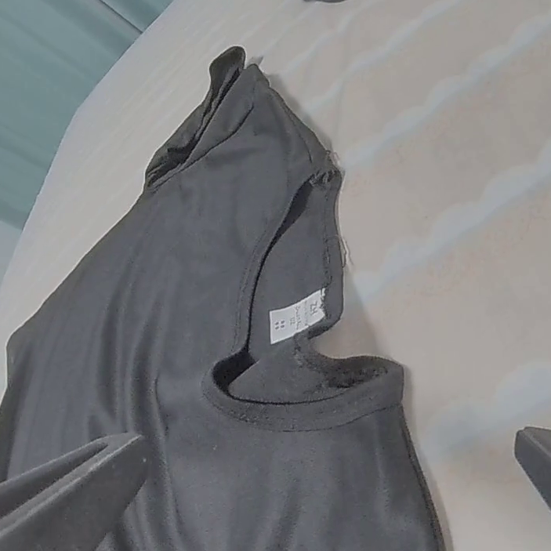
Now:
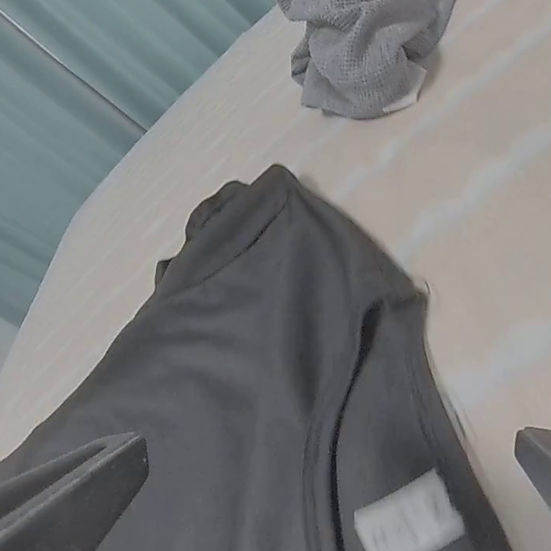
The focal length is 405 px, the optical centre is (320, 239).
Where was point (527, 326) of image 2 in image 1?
[407, 109]
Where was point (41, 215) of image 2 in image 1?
[41, 117]
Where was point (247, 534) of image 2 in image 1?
[229, 260]
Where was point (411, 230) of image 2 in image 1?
[350, 68]
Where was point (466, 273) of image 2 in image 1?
[378, 87]
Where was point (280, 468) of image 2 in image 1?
[253, 214]
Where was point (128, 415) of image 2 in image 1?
[145, 223]
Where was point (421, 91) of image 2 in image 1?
out of view
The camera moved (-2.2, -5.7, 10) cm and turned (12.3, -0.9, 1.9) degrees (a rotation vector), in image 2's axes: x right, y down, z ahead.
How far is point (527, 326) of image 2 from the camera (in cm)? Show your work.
Match in image 1: (407, 109)
Lens distortion: too large to triangulate
Estimated depth ≈ 13.2 cm
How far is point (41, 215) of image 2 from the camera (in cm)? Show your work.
Match in image 1: (41, 117)
Lens distortion: too large to triangulate
Estimated depth ≈ 170.6 cm
